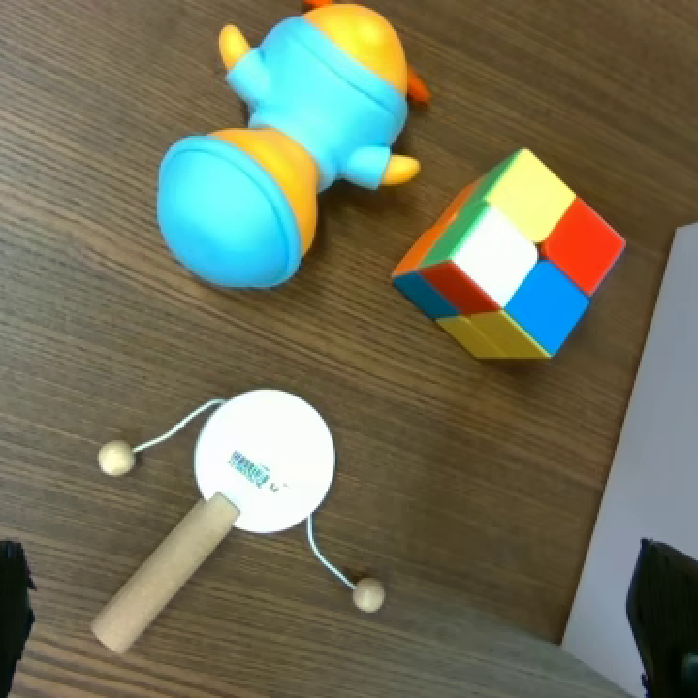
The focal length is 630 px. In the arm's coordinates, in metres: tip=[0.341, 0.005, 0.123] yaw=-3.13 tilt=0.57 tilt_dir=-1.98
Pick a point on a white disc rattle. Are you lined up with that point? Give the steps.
White disc rattle: at (264, 452)
Where the gripper would land: (235, 469)
Gap right in the picture ~ 0.010 m
Gap up in the picture ~ 0.006 m
Picture right, in the arm's axes = (cos(yaw), sin(yaw)) = (cos(-3.13), sin(-3.13)) = (-1.000, -0.012)
Picture up, in the arm's axes = (-sin(yaw), cos(yaw)) = (0.012, -1.000)
Move = gap right * picture right + gap up * picture up = 0.010 * (-1.000, -0.012) + 0.006 * (0.012, -1.000) = (-0.010, -0.006) m
New position = tip + move = (0.341, 0.005) + (-0.010, -0.006) = (0.331, -0.001) m
Length of the move = sqrt((-0.010)**2 + (-0.006)**2) = 0.012 m
Lined up (within 0.02 m)? 0.012 < 0.02, so yes
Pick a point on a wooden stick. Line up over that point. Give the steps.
Wooden stick: at (204, 526)
Where the gripper would land: (235, 469)
Gap right in the picture ~ -0.011 m
Gap up in the picture ~ -0.018 m
Picture right, in the arm's axes = (cos(yaw), sin(yaw)) = (cos(-3.13), sin(-3.13)) = (-1.000, -0.012)
Picture up, in the arm's axes = (-sin(yaw), cos(yaw)) = (0.012, -1.000)
Move = gap right * picture right + gap up * picture up = -0.011 * (-1.000, -0.012) + (-0.018) * (0.012, -1.000) = (0.011, 0.018) m
New position = tip + move = (0.341, 0.005) + (0.011, 0.018) = (0.352, 0.023) m
Length of the move = sqrt(0.011**2 + 0.018**2) = 0.021 m
Lined up to begin with (within 0.02 m)? 0.021 >= 0.02, so no
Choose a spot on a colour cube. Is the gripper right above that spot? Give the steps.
Colour cube: at (501, 272)
Where the gripper would land: (235, 469)
Gap right in the picture ~ 0.079 m
Gap up in the picture ~ 0.066 m
Picture right, in the arm's axes = (cos(yaw), sin(yaw)) = (cos(-3.13), sin(-3.13)) = (-1.000, -0.012)
Picture up, in the arm's axes = (-sin(yaw), cos(yaw)) = (0.012, -1.000)
Move = gap right * picture right + gap up * picture up = 0.079 * (-1.000, -0.012) + 0.066 * (0.012, -1.000) = (-0.078, -0.067) m
New position = tip + move = (0.341, 0.005) + (-0.078, -0.067) = (0.263, -0.062) m
Length of the move = sqrt((-0.078)**2 + (-0.067)**2) = 0.103 m
Lined up (within 0.02 m)? 0.103 >= 0.02, so no
